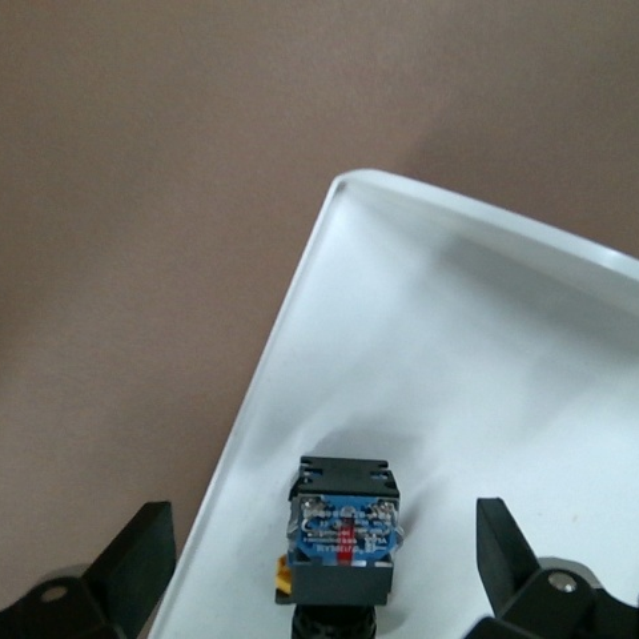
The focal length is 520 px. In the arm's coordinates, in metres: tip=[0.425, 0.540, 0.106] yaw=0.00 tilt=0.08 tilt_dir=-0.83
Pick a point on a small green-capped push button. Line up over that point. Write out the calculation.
Small green-capped push button: pixel (344, 541)
Where the gripper would land: (324, 509)
Offset right in the image ≈ 0.005 m
Offset up in the image ≈ -0.007 m
Image right, in the arm's axes = (cos(yaw), sin(yaw)) = (cos(0.00), sin(0.00)) = (1.000, 0.000)
Image up, in the arm's axes = (-sin(yaw), cos(yaw)) = (0.000, 1.000)
Move = offset right × image right + offset up × image up = 0.005 × (1.000, 0.000) + (-0.007) × (0.000, 1.000) = (0.005, -0.007) m
New position = tip + move = (0.425, 0.540) + (0.005, -0.007) = (0.430, 0.533) m
Length of the move = √(0.005² + (-0.007)²) = 0.009 m
Lined up before the move (within 0.02 m)? 0.009 < 0.02, so yes
